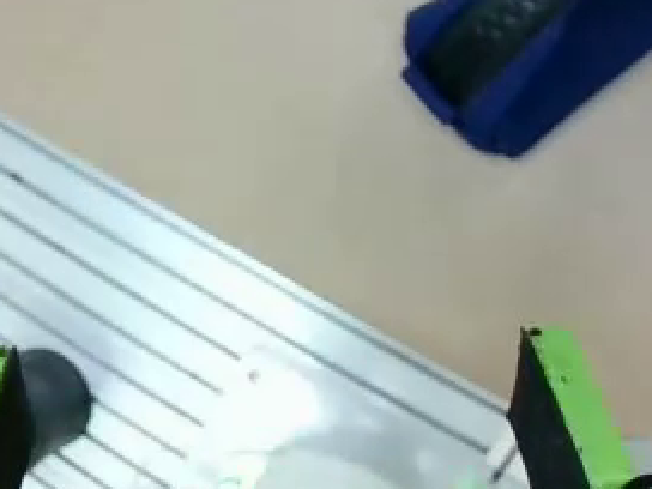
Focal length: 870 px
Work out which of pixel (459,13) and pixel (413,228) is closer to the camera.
pixel (459,13)
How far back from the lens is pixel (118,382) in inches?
24.5 in
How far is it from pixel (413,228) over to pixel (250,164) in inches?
3.5 in
